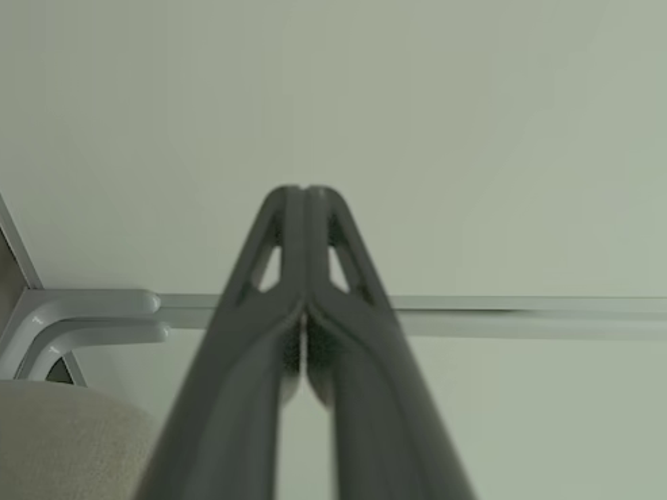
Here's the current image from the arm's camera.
Looking at this photo, what's the depth of point (267, 111)? Measure in centimetres. Roughly is fine. About 71 cm.
Please estimate how far point (267, 111) lies from point (72, 465). Measure in centimetres. Roughly is fine. About 43 cm.
Compute the depth of point (348, 169) in camera coordinates. Measure in centimetres. Roughly is fine. About 75 cm.
Depth-wise, which is further back, point (110, 238) or point (333, 68)? Point (110, 238).
Depth order question: does point (72, 465) come after point (598, 369) going away from the camera? Reply YES or NO. NO.
